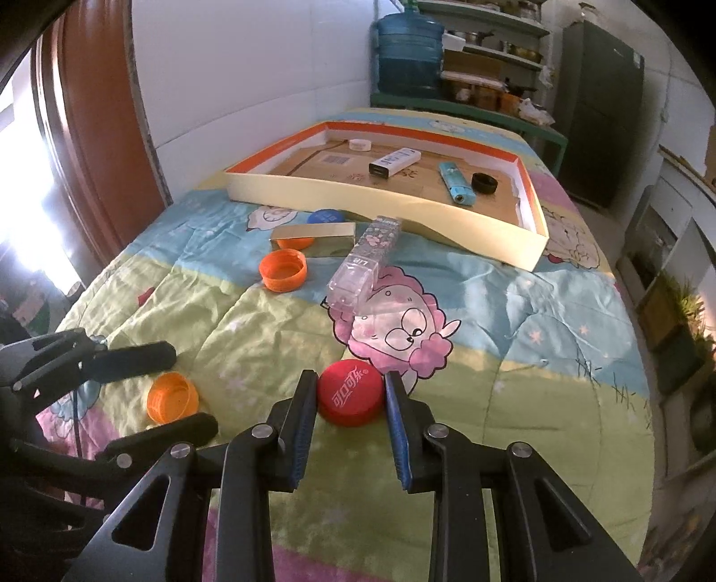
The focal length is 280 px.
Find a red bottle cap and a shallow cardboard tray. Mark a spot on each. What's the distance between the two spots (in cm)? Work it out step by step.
Red bottle cap: pixel (350, 396), depth ≈ 11.2 cm
Shallow cardboard tray: pixel (394, 202), depth ≈ 19.3 cm
Gap across the image ≈ 11.9 cm
Depth gap = 19.3 - 11.2 = 8.1 cm
Distance = sqrt(gap across the image^2 + depth gap^2) = sqrt(11.9^2 + 8.1^2) = 14.4 cm
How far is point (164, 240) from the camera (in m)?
0.222
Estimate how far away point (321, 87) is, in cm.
52.2
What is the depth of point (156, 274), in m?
0.189
